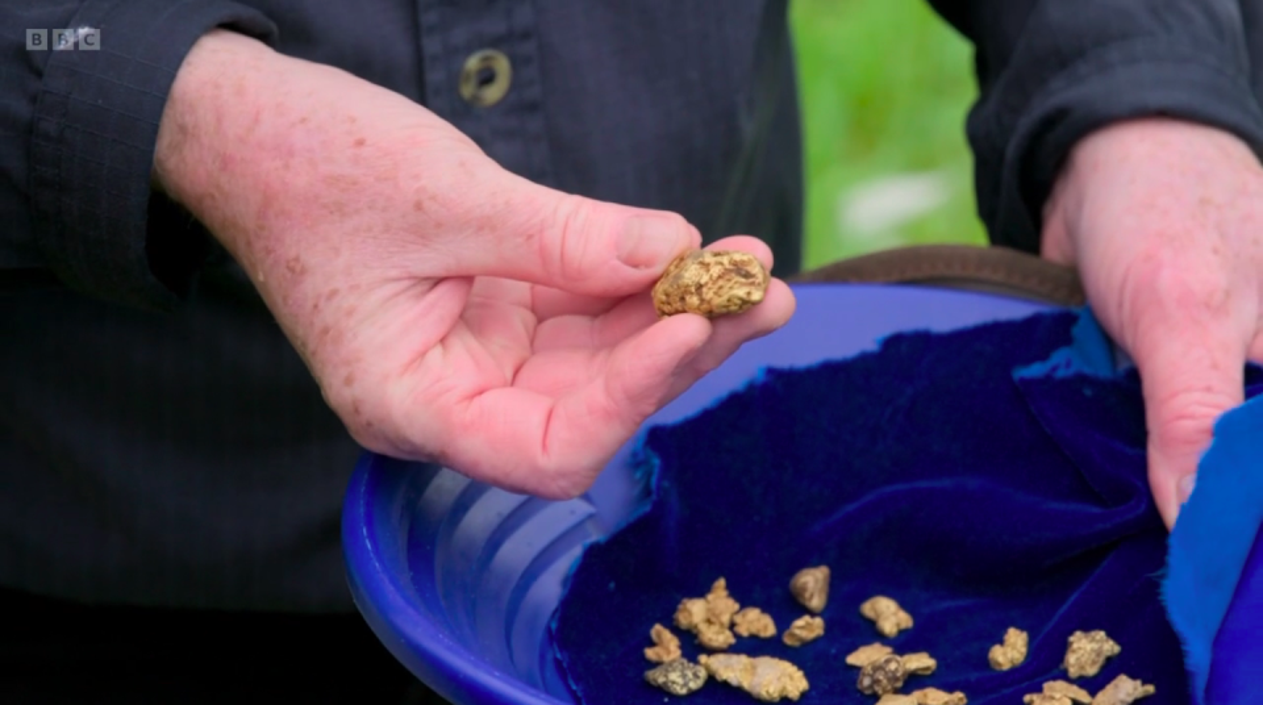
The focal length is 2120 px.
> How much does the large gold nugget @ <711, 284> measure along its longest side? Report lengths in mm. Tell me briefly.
The physical length of the large gold nugget @ <711, 284> comes to roughly 29 millimeters.
